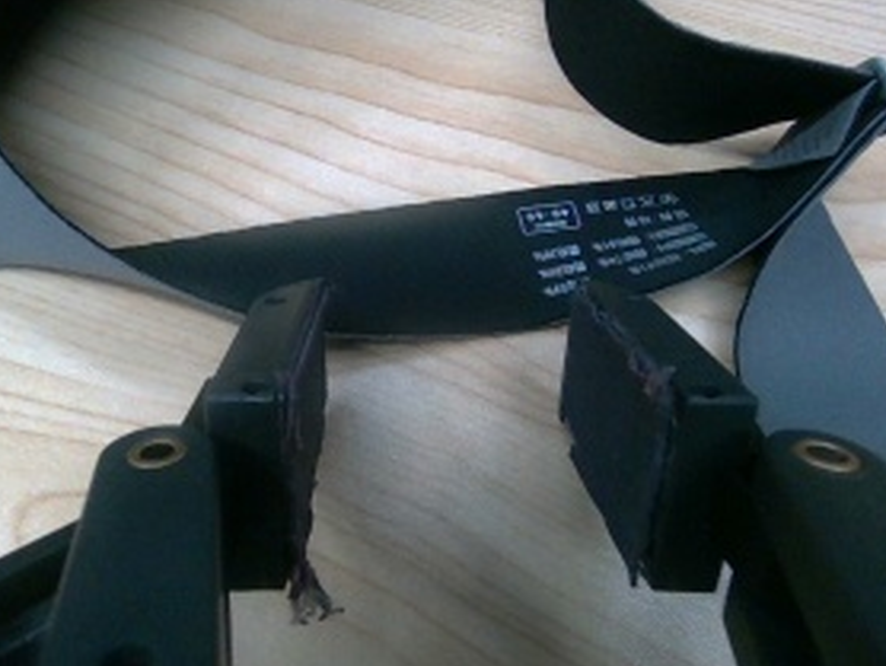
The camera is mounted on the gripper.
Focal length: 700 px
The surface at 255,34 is 0 mm above the table.
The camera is 105 mm above the table.
